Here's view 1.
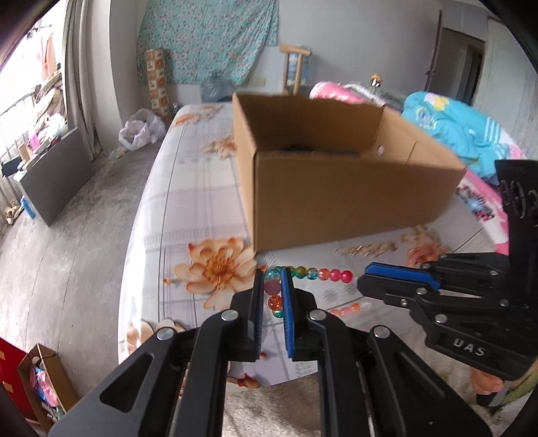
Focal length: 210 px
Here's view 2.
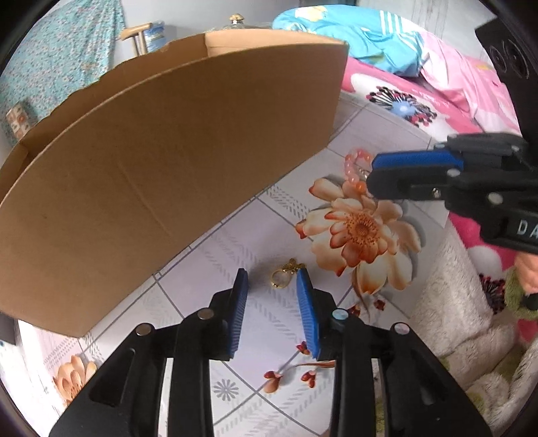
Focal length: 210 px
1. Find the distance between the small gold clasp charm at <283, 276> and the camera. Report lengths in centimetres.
13.2
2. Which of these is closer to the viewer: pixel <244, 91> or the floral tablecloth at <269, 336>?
pixel <244, 91>
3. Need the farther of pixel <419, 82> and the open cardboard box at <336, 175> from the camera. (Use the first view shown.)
pixel <419, 82>
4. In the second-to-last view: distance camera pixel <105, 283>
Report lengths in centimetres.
61.2
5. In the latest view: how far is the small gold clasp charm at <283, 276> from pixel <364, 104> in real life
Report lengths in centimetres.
25.7
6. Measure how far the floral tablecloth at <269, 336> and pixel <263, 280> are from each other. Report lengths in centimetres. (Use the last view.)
3.6
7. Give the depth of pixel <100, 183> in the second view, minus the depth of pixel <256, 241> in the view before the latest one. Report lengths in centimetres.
-13.4
